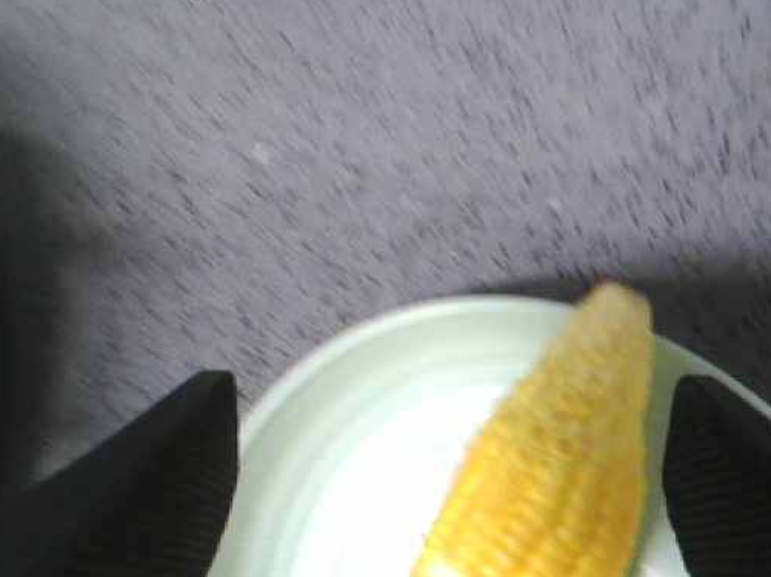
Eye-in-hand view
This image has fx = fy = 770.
Next target the corn at (531,539): what gripper-frame move gets the fingertips there?
[A] 0.01 m right / 0.04 m up / 0.02 m forward
[B] 0.01 m right / 0.04 m down / 0.02 m forward
B
